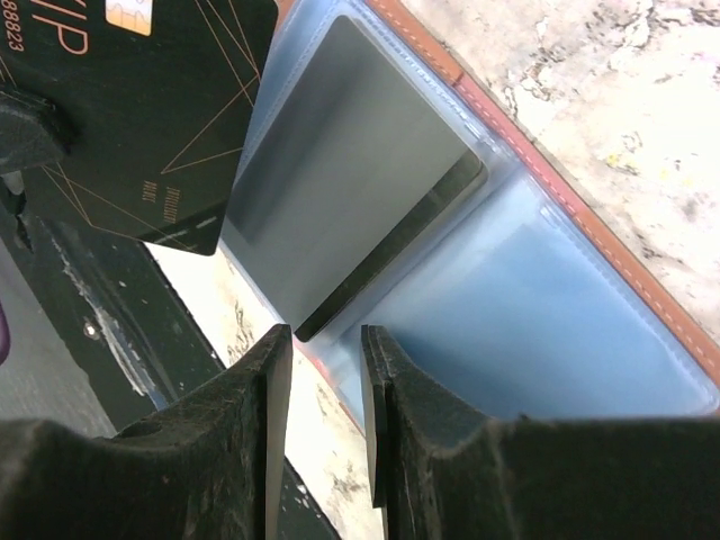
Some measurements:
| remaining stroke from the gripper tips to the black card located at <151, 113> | 2.0 cm |
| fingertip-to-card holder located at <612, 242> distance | 8.1 cm |
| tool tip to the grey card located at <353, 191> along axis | 2.3 cm |
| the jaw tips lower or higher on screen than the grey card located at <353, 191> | lower |
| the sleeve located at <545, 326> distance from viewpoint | 11.7 cm |
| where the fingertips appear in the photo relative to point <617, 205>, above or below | below |
